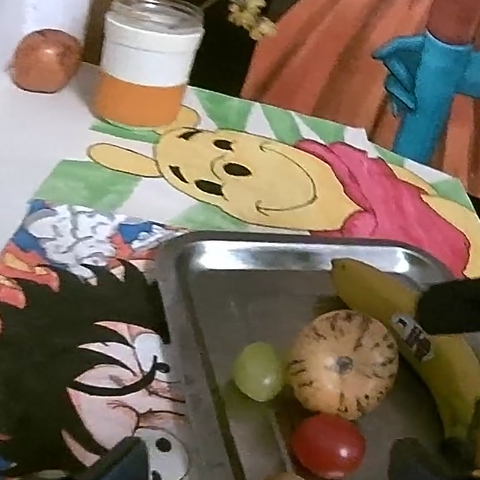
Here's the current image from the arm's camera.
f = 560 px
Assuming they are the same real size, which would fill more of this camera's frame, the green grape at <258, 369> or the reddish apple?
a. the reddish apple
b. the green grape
b. the green grape
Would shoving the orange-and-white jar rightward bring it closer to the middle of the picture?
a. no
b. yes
b. yes
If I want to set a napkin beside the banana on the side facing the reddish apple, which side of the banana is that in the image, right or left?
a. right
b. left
b. left
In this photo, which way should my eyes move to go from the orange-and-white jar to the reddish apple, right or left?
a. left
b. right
a. left
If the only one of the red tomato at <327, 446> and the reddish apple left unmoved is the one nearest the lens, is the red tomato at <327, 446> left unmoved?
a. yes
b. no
a. yes
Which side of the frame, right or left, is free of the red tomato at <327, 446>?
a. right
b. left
b. left
